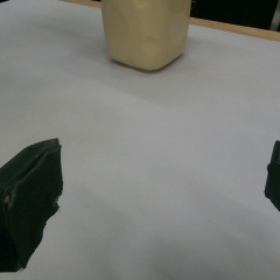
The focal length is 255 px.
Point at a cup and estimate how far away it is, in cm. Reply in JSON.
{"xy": [146, 28], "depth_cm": 25.7}
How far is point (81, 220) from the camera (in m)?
0.160
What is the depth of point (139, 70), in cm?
30.2
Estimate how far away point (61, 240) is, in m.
0.150
